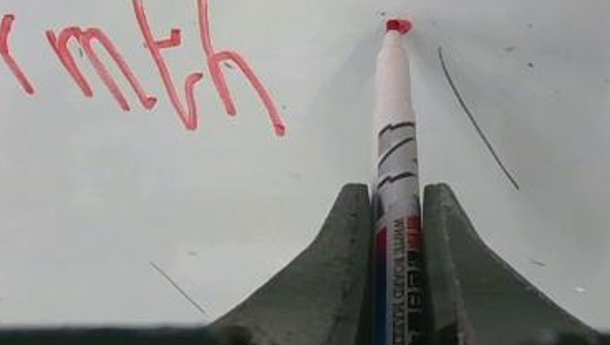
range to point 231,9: 196 millimeters
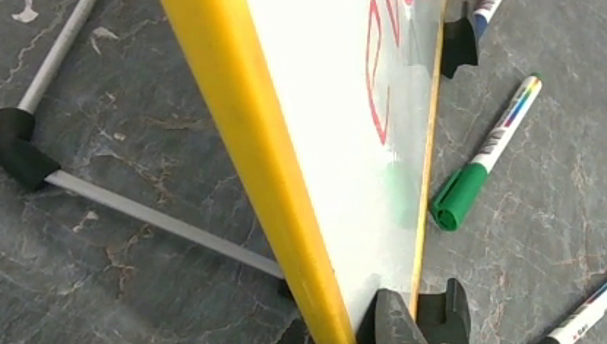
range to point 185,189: 223 millimeters
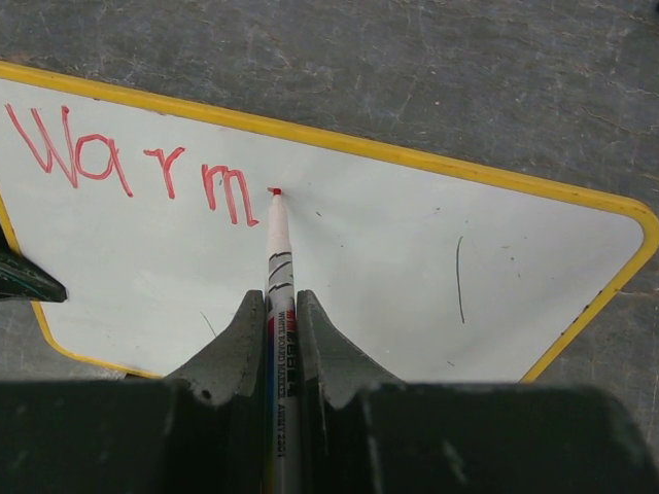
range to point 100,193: 201 millimeters
